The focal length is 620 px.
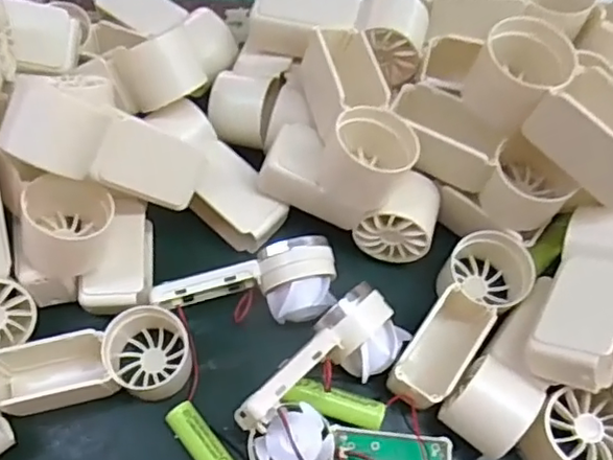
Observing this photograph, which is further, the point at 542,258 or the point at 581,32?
the point at 581,32

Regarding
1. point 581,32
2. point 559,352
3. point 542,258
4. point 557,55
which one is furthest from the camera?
point 581,32

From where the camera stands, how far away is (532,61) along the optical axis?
31.3cm

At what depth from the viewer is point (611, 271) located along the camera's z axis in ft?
0.943

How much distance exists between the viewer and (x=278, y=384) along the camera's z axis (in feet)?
0.867

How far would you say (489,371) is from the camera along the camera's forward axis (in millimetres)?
285

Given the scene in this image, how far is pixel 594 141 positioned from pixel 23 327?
0.272 m

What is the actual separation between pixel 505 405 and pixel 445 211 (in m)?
0.107

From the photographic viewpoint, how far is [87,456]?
286 mm

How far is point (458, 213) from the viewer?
0.333 meters

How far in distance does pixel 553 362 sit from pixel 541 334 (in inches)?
0.51

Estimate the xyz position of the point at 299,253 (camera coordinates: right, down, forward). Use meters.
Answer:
(-0.004, 0.012, 0.309)

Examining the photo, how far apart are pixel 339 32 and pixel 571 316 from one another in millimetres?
180

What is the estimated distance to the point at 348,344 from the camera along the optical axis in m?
0.287

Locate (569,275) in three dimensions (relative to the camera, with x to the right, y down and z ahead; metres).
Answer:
(0.120, 0.022, 0.295)

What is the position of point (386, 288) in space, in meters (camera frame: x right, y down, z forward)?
(0.043, 0.032, 0.340)

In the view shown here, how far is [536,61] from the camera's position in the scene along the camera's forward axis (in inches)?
12.27

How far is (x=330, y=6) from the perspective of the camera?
1.138ft

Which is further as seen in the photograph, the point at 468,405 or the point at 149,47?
the point at 149,47

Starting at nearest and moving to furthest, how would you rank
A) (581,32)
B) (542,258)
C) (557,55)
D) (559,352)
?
(559,352) < (557,55) < (542,258) < (581,32)

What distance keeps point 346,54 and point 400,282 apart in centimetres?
12.4

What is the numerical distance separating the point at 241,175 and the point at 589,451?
0.210 meters

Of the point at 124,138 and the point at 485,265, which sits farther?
the point at 485,265
